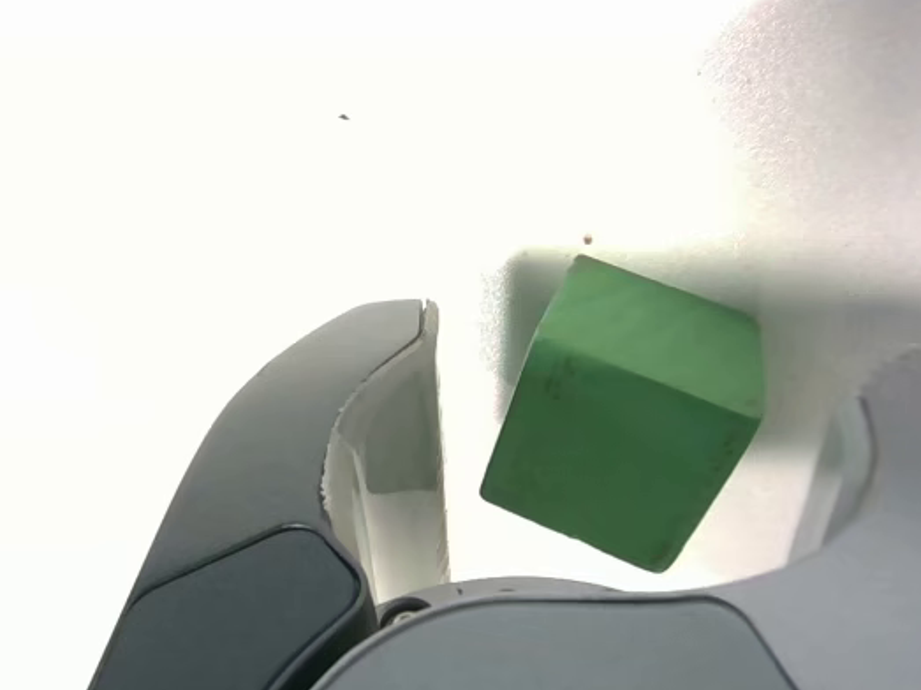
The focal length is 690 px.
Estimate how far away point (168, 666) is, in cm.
6.2
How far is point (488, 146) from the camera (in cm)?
13.9
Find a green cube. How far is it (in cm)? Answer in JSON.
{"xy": [634, 416], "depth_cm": 11.4}
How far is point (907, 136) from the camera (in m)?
0.113
